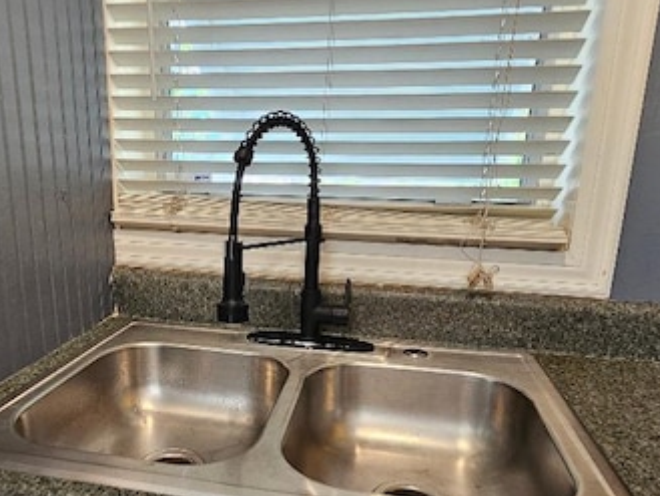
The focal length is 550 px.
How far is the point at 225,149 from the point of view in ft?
3.88

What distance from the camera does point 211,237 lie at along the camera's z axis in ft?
3.89

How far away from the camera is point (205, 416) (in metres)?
1.02

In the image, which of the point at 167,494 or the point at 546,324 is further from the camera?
the point at 546,324

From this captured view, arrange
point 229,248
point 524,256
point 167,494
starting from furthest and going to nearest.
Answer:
point 524,256, point 229,248, point 167,494

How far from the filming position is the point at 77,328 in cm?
104

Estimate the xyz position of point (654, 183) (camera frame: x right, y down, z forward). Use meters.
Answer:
(0.57, -0.11, 1.05)

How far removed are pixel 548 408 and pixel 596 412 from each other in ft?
0.22

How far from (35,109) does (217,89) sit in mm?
384

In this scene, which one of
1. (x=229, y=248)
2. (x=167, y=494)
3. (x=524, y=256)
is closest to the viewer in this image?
(x=167, y=494)

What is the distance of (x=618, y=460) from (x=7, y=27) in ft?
3.47

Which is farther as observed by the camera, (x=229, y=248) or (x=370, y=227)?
(x=370, y=227)

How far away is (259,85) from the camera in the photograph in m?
1.14

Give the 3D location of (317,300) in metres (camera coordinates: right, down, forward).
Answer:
(-0.03, 0.10, 1.04)

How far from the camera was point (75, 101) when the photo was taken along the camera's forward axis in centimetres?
103

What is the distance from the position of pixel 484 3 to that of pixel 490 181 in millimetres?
322

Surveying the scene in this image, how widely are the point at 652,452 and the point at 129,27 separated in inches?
46.7

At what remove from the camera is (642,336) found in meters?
1.06

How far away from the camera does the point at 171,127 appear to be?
46.5 inches

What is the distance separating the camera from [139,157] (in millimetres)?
1208

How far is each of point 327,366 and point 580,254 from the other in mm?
522

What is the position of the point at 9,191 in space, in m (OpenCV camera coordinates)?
(-0.51, -0.09, 0.82)
